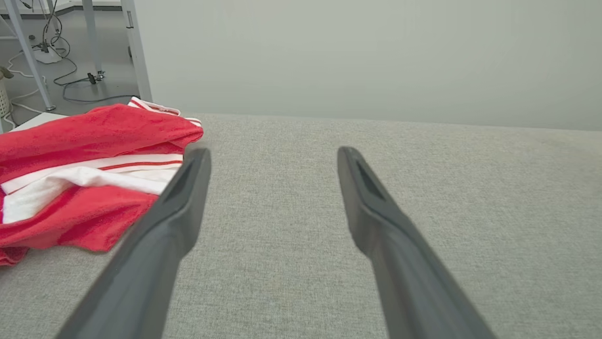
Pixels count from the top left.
Ranking the spot at pixel (358, 95) and the spot at pixel (581, 303) by distance from the camera, which comes out farther? Return JSON.
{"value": "spot at pixel (358, 95)"}
Ranking the spot at pixel (461, 247) and the spot at pixel (344, 99) by distance from the camera, which comes out farther? Return JSON.
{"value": "spot at pixel (344, 99)"}
Ranking the spot at pixel (173, 239) and the spot at pixel (492, 255) by distance from the camera, which comes out farther? Return JSON.
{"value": "spot at pixel (492, 255)"}
How far is the spot at pixel (173, 239) from the spot at pixel (492, 255), in cm? Return JSON.
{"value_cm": 28.1}
